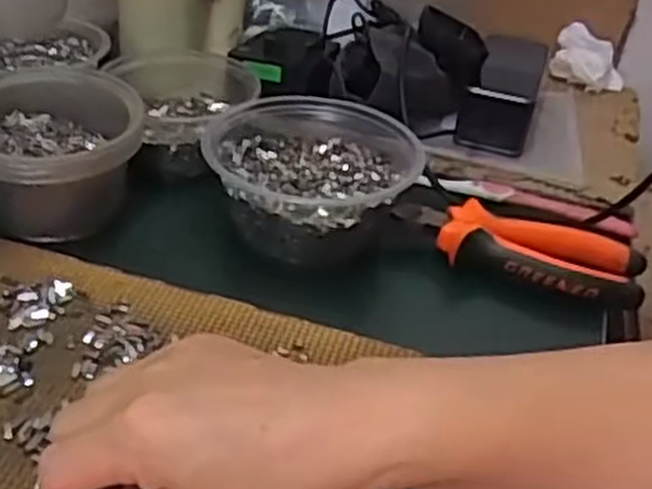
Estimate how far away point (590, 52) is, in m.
0.741
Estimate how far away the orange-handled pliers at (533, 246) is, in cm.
52.6
